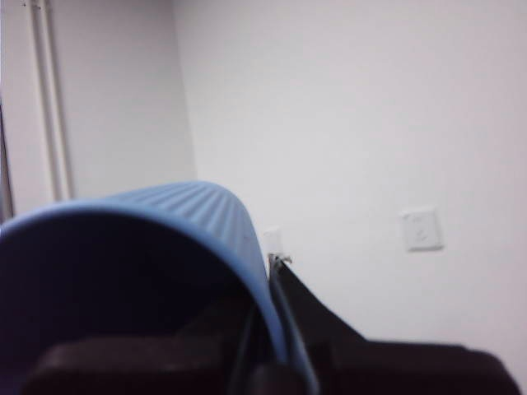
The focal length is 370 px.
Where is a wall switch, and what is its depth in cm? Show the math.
Pixel: (420, 222)
Endpoints: (418, 210), (425, 250)
Span in the image = √((425 - 418)² + (250 - 210)²) = 41 px
Real span ≈ 9.7 cm
Depth = focal length · real span / span in the image = 370 · 9.7 / 41 = 87.5 cm
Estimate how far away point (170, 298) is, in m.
0.174
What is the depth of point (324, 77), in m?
1.027
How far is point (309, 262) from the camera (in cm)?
114.2
